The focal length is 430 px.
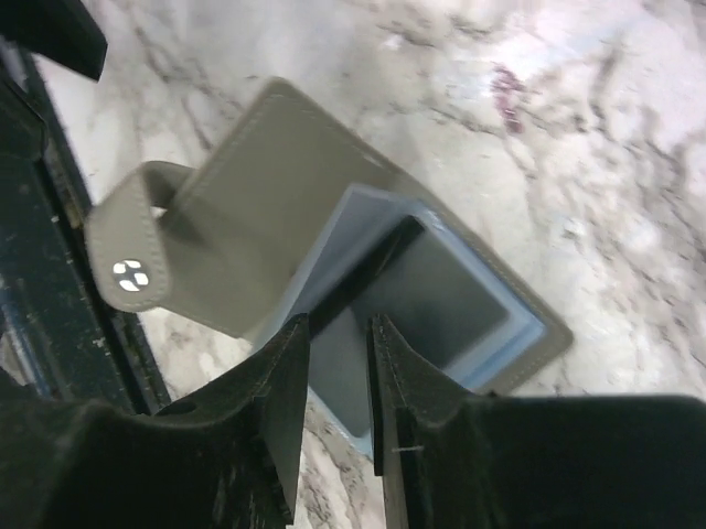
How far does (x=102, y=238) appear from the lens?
127 mm

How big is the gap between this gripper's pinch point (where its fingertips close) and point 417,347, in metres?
0.044

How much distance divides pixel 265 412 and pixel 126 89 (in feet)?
0.661

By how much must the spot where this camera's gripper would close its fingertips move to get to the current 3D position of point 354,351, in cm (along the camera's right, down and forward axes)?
(0.5, 1.7, 4.1)

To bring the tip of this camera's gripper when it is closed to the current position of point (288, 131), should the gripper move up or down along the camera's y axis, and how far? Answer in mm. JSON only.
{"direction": "up", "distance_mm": 62}

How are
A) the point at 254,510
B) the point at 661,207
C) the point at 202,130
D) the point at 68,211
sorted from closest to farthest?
the point at 254,510 < the point at 661,207 < the point at 202,130 < the point at 68,211

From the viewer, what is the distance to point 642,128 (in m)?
0.150

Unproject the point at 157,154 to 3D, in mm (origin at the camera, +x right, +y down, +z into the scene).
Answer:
(-99, -56, 212)

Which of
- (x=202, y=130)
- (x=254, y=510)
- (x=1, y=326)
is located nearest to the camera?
(x=254, y=510)

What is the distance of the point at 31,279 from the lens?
0.255 meters

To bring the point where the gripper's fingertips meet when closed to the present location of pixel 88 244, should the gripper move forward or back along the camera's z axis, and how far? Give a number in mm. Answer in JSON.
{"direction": "back", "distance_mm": 22}

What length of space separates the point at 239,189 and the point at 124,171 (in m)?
0.117

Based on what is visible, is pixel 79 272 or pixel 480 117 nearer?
pixel 480 117

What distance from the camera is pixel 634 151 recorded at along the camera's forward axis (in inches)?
5.98

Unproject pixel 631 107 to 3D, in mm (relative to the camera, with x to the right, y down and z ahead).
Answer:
(96, -56, 150)

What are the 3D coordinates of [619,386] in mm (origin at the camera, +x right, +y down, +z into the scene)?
(102, 46, 166)

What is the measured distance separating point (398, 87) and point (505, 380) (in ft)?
0.417

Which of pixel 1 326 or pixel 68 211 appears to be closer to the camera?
pixel 68 211

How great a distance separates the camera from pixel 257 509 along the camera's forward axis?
7.4 centimetres

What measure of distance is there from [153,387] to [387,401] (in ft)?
0.685

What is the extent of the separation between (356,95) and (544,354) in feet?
0.427

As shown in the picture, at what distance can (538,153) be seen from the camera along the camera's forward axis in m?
0.161

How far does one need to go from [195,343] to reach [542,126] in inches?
7.47

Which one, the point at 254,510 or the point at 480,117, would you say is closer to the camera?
the point at 254,510

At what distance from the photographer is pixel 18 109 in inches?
4.45

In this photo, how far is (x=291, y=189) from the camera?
0.146 m

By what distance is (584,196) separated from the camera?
6.26 inches
